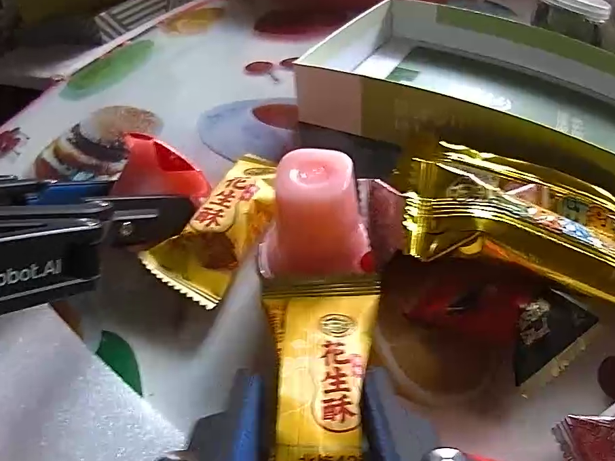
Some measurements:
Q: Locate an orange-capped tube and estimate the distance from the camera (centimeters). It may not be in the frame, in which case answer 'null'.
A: null
Q: Please estimate the real-world length of the pink jelly cup, taking its longest visible dimension. It may not be in the frame, in which case answer 'null'.
A: 4.4 cm
Q: depth from camera for the yellow peanut-crisp packet at column 322, row 388
It may not be in the frame, in which case answer 'null'.
A: 11.1 cm
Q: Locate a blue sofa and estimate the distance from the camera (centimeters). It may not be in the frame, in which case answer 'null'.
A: null
